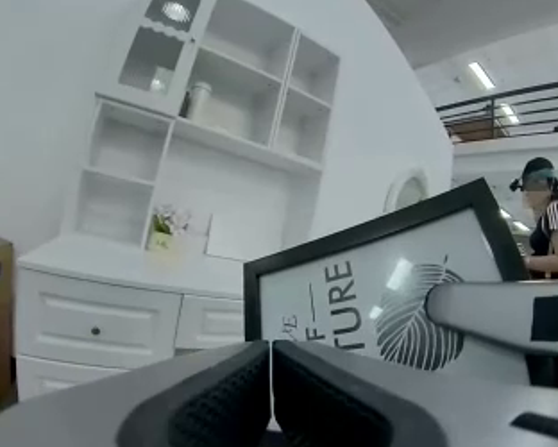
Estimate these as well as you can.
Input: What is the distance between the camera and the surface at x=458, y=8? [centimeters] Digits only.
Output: 319.8
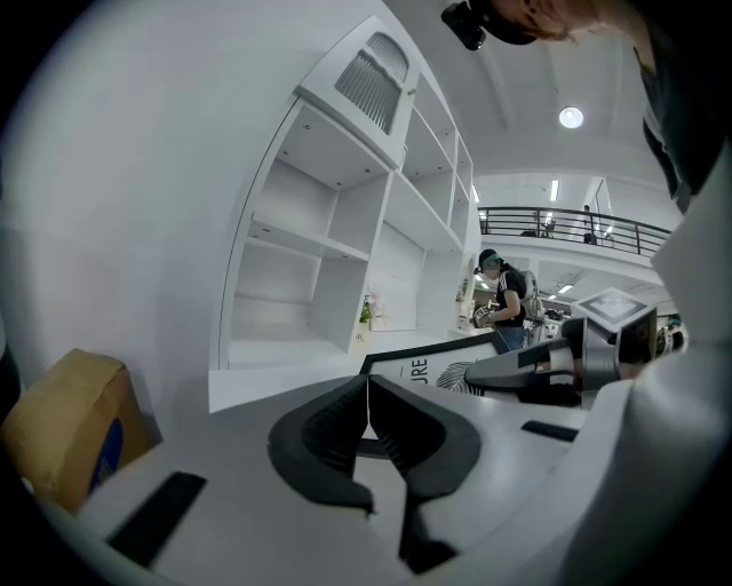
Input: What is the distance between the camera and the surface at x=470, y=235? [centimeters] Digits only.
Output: 166.6
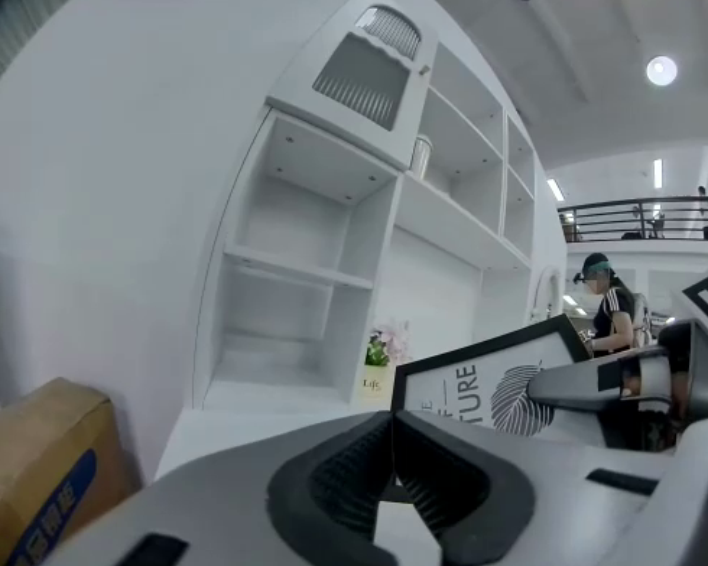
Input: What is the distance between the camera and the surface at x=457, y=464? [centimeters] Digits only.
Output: 5.3
